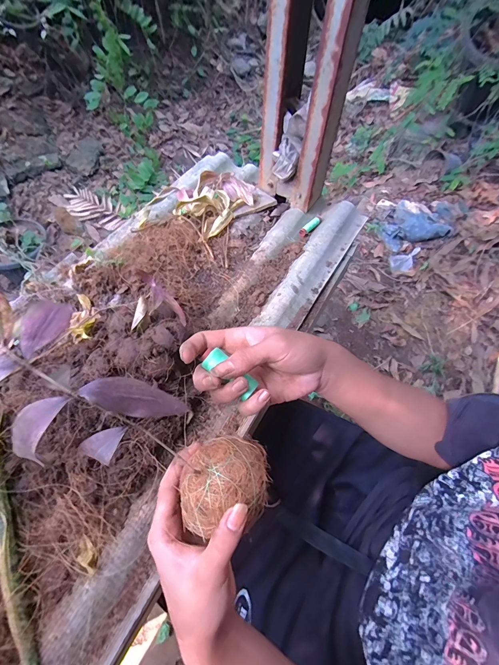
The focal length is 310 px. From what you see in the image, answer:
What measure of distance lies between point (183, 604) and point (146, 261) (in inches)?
16.52

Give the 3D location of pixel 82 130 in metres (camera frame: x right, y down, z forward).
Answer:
(-1.224, -1.479, 2.291)

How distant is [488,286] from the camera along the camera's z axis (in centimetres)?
135.2

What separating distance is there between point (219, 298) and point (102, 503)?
30.5 centimetres

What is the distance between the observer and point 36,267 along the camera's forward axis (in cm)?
155.5

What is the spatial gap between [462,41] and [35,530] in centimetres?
281.1

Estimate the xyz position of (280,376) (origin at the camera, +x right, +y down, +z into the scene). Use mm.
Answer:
(29, 41, 290)

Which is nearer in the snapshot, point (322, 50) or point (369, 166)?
point (322, 50)

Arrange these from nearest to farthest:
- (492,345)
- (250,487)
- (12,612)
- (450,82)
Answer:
(250,487), (12,612), (492,345), (450,82)

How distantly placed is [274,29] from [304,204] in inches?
9.82

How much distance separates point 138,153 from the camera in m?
2.279

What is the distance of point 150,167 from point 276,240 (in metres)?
1.939

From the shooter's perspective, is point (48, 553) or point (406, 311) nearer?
point (48, 553)

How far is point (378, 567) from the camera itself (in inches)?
13.97

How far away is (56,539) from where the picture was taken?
12.86 inches

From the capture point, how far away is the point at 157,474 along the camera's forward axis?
0.357 meters

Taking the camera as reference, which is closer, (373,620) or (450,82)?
(373,620)

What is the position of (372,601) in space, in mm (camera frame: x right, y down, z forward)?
(129, 283, 329)

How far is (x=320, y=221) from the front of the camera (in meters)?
0.603

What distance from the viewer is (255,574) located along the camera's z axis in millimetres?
424

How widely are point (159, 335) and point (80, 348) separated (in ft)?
0.326

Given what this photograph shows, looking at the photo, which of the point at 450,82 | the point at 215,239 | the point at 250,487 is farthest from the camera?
the point at 450,82

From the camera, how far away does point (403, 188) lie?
1760 mm
